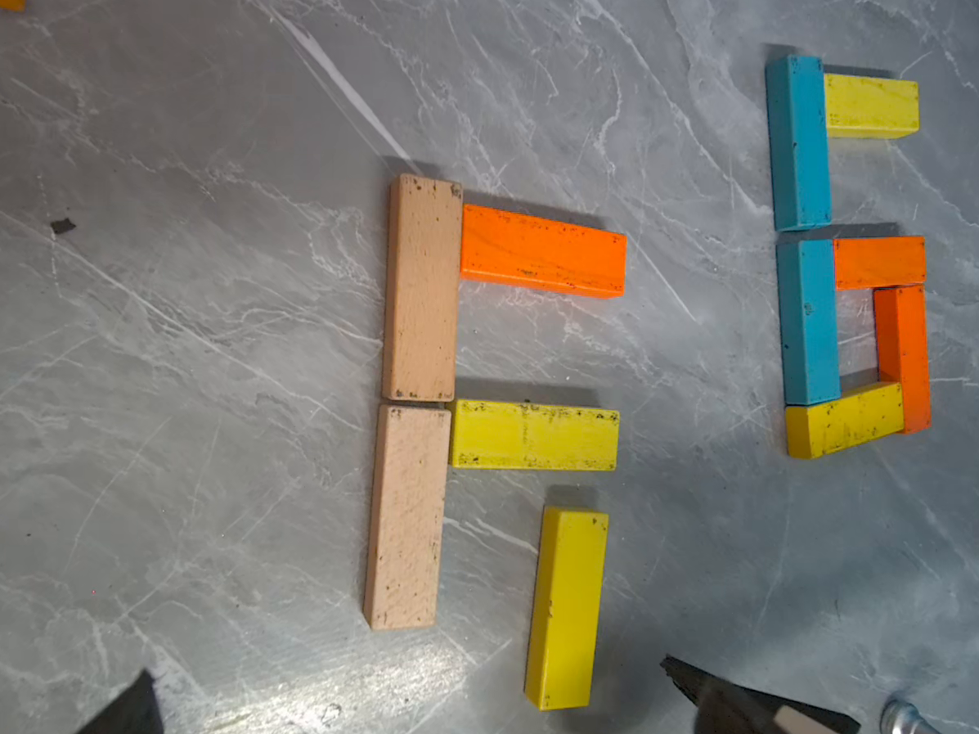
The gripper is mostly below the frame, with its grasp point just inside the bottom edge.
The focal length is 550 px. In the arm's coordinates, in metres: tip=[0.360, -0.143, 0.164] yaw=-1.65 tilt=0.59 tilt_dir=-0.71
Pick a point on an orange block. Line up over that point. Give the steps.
Orange block: at (518, 250)
Where the gripper would land: (303, 527)
Error right in the picture ≈ 0.093 m
Error up in the picture ≈ 0.113 m
Picture right, in the arm's axes = (cos(yaw), sin(yaw)) = (cos(-1.65), sin(-1.65)) = (-0.079, -0.997)
Picture up, in the arm's axes = (-sin(yaw), cos(yaw)) = (0.997, -0.079)
Move = error right × picture right + error up × picture up = 0.093 × (-0.079, -0.997) + 0.113 × (0.997, -0.079) = (0.105, -0.102) m
New position = tip + move = (0.360, -0.143) + (0.105, -0.102) = (0.465, -0.245) m
Distance to move = √(0.105² + (-0.102)²) = 0.146 m
Lined up already (within 0.02 m)? 0.146 ≥ 0.02, so no
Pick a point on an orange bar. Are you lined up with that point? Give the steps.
Orange bar: at (873, 263)
Where the gripper would land: (303, 527)
Error right in the picture ≈ 0.342 m
Error up in the picture ≈ 0.127 m
Picture right, in the arm's axes = (cos(yaw), sin(yaw)) = (cos(-1.65), sin(-1.65)) = (-0.079, -0.997)
Picture up, in the arm's axes = (-sin(yaw), cos(yaw)) = (0.997, -0.079)
Move = error right × picture right + error up × picture up = 0.342 × (-0.079, -0.997) + 0.127 × (0.997, -0.079) = (0.100, -0.351) m
New position = tip + move = (0.360, -0.143) + (0.100, -0.351) = (0.460, -0.494) m
Distance to move = √(0.100² + (-0.351)²) = 0.365 m
Lined up (within 0.02 m)? 0.365 ≥ 0.02, so no
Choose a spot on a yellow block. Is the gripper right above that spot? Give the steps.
Yellow block: at (568, 598)
Where the gripper would land: (303, 527)
Error right in the picture ≈ 0.124 m
Error up in the picture ≈ -0.040 m
Picture right, in the arm's axes = (cos(yaw), sin(yaw)) = (cos(-1.65), sin(-1.65)) = (-0.079, -0.997)
Picture up, in the arm's axes = (-sin(yaw), cos(yaw)) = (0.997, -0.079)
Move = error right × picture right + error up × picture up = 0.124 × (-0.079, -0.997) + (-0.040) × (0.997, -0.079) = (-0.050, -0.120) m
New position = tip + move = (0.360, -0.143) + (-0.050, -0.120) = (0.310, -0.263) m
Distance to move = √((-0.050)² + (-0.120)²) = 0.130 m
Lined up (within 0.02 m)? 0.130 ≥ 0.02, so no
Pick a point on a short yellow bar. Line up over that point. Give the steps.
Short yellow bar: at (873, 107)
Where the gripper would land: (303, 527)
Error right in the picture ≈ 0.338 m
Error up in the picture ≈ 0.215 m
Picture right, in the arm's axes = (cos(yaw), sin(yaw)) = (cos(-1.65), sin(-1.65)) = (-0.079, -0.997)
Picture up, in the arm's axes = (-sin(yaw), cos(yaw)) = (0.997, -0.079)
Move = error right × picture right + error up × picture up = 0.338 × (-0.079, -0.997) + 0.215 × (0.997, -0.079) = (0.188, -0.354) m
New position = tip + move = (0.360, -0.143) + (0.188, -0.354) = (0.548, -0.497) m
Distance to move = √(0.188² + (-0.354)²) = 0.401 m
Lined up already (within 0.02 m)? 0.401 ≥ 0.02, so no
